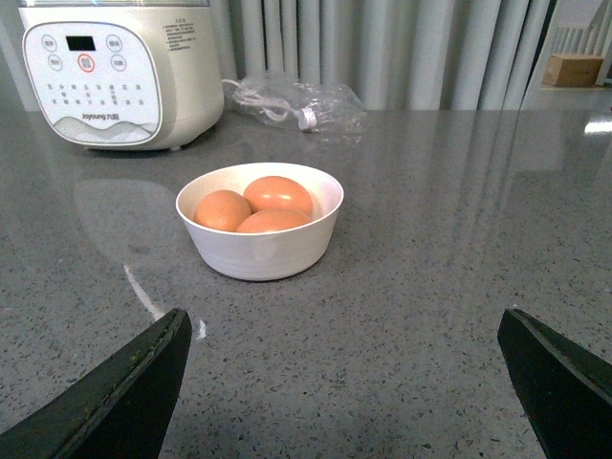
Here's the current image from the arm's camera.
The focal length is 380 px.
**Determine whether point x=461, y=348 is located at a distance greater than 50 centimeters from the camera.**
No.

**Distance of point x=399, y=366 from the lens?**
19.9 centimeters.

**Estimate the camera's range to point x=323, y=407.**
17.9 centimeters.

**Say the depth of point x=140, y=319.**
22.9 centimeters.

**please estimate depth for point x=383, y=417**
17.4 centimeters.

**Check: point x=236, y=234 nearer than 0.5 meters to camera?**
Yes.

